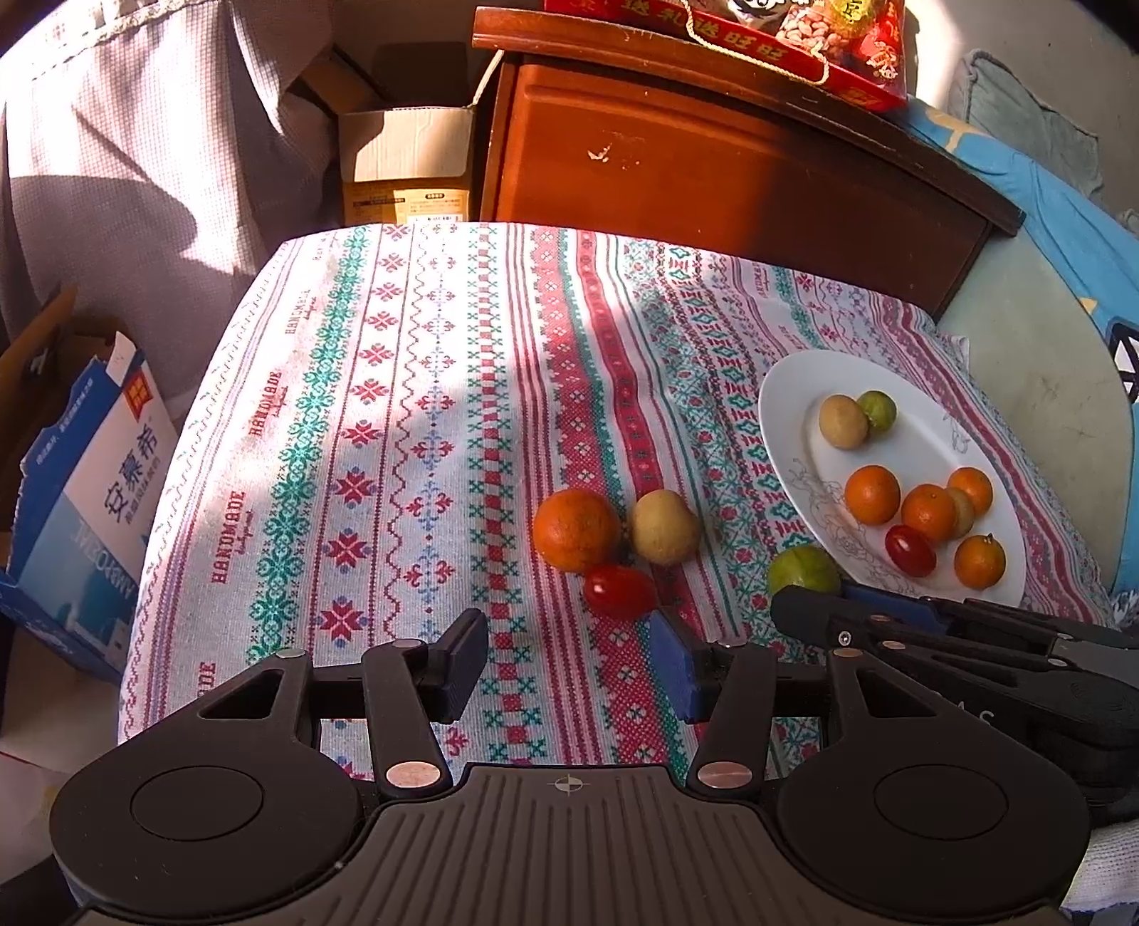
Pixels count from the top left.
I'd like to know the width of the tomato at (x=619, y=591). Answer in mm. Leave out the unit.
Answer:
27
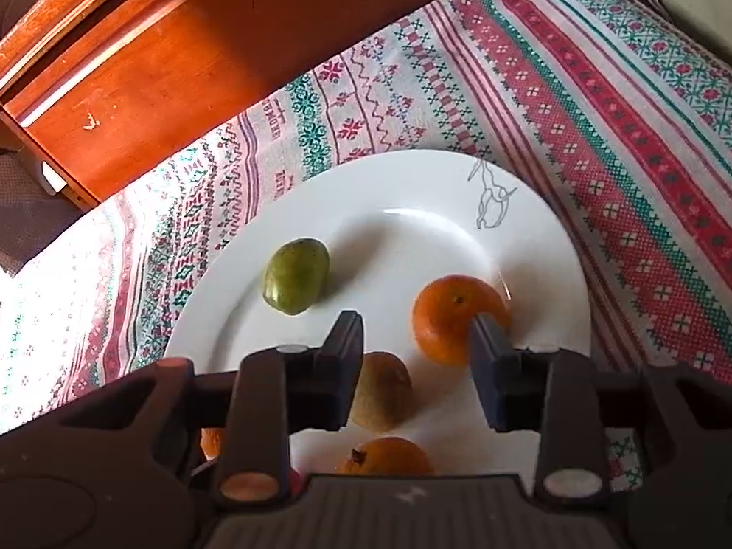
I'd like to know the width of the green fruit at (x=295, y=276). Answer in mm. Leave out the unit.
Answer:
28
